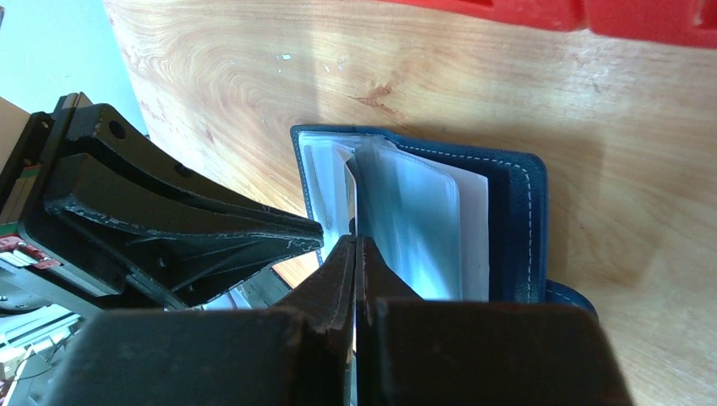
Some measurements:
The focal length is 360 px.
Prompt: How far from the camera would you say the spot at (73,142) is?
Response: 131 mm

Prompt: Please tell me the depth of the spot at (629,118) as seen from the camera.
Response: 90 mm

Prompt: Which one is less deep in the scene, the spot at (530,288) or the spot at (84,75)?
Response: The spot at (530,288)

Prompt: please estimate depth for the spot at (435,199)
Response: 136 mm

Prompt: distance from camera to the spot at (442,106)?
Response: 133 mm

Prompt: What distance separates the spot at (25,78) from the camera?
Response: 550 mm

